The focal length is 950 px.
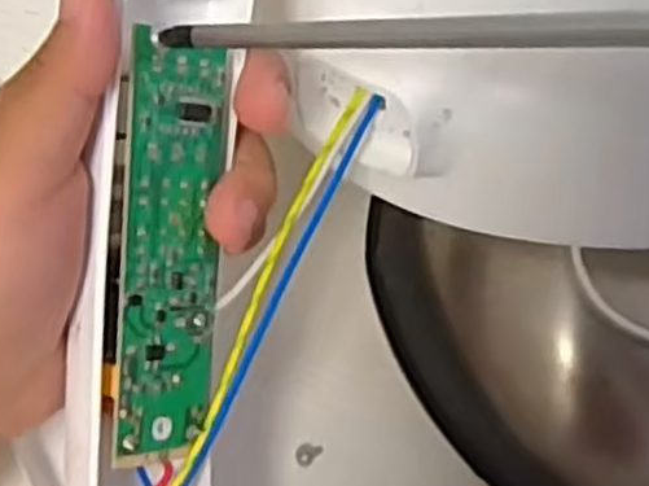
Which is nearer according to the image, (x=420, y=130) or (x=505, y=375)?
(x=420, y=130)

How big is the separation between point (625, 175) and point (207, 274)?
0.112m

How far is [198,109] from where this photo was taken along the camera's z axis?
0.235m

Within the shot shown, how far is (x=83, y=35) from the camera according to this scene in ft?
0.670

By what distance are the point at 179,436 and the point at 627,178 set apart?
0.135m

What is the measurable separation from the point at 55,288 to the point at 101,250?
0.014 meters

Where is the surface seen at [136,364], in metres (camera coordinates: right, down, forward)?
(-0.046, 0.030, 0.231)

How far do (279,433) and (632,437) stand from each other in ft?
0.379

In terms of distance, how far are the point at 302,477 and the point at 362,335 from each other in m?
0.055

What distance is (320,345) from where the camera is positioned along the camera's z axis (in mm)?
337

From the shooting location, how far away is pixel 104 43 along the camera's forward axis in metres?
0.209

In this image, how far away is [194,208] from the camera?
0.777 ft

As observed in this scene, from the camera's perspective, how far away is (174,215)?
233 millimetres

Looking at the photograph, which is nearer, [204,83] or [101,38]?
[101,38]

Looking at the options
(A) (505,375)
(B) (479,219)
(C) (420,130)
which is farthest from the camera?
(A) (505,375)

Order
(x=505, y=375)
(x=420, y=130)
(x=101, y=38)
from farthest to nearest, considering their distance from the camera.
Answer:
(x=505, y=375) → (x=420, y=130) → (x=101, y=38)

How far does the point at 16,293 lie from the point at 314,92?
0.362 ft

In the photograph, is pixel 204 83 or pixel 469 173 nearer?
pixel 204 83

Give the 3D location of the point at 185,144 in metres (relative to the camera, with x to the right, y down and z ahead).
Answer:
(-0.034, -0.024, 0.234)

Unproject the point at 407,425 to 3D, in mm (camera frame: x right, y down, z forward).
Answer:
(28, 63, 334)

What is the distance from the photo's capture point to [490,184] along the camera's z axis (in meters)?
0.274

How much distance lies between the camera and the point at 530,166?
10.55 inches

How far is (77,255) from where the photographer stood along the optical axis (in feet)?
0.722
